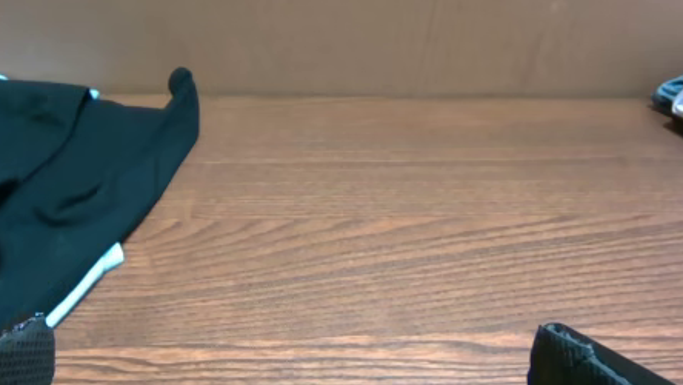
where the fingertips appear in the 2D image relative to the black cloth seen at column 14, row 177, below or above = below
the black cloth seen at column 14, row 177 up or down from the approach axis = down
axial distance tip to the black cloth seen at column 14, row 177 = 11.0 inches
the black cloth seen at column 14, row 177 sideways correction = left 8.8 inches
